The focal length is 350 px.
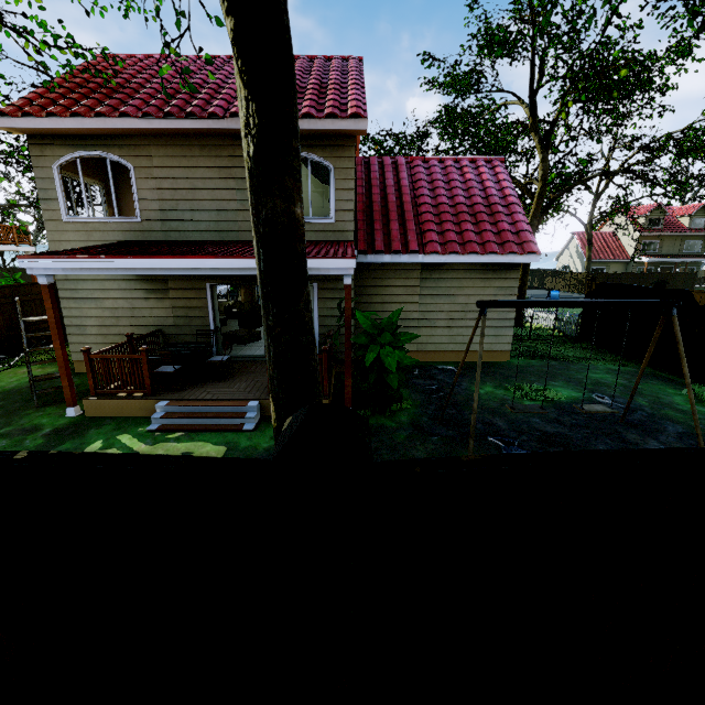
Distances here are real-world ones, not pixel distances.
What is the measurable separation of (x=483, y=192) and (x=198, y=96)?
8.59m

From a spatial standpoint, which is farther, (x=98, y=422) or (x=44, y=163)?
(x=44, y=163)

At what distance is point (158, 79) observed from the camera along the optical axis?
948 centimetres

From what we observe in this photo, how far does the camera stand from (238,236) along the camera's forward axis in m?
9.23

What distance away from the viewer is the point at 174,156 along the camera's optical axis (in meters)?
8.76

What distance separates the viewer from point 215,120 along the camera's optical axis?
8.14 meters

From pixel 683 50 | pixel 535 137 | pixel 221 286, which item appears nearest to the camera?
pixel 683 50

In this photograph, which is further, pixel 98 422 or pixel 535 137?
pixel 535 137

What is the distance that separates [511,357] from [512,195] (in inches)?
205

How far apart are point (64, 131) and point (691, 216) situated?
55.9m

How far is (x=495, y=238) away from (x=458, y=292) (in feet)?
5.97

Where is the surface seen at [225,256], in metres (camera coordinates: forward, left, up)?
(6.28, 2.27, 1.72)

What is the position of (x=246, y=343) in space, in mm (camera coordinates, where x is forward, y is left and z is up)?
(11664, 3517, 310)

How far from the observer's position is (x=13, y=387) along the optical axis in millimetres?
8930

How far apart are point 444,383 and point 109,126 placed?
10.1m

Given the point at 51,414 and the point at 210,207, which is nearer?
the point at 51,414

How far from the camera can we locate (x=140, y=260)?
20.6 ft

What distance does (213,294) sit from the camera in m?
9.70

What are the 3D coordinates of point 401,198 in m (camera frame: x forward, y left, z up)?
(11.24, -1.56, 4.90)

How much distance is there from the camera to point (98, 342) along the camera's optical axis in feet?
32.5

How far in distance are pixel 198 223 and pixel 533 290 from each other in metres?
41.8

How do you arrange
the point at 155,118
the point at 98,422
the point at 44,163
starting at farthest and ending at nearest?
the point at 44,163
the point at 155,118
the point at 98,422

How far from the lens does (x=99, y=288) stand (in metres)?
9.52
